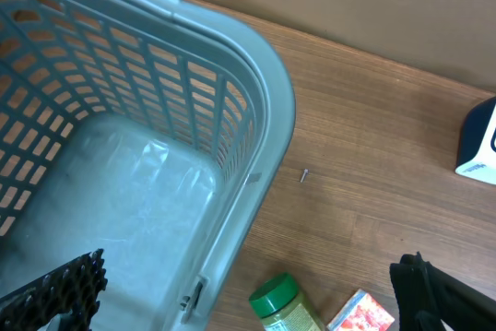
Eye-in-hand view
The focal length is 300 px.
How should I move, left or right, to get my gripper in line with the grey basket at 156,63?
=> Left.
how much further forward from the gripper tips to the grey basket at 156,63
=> About 21.1 cm.
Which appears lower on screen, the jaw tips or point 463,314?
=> Point 463,314.
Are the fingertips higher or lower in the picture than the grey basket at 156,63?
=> Lower.
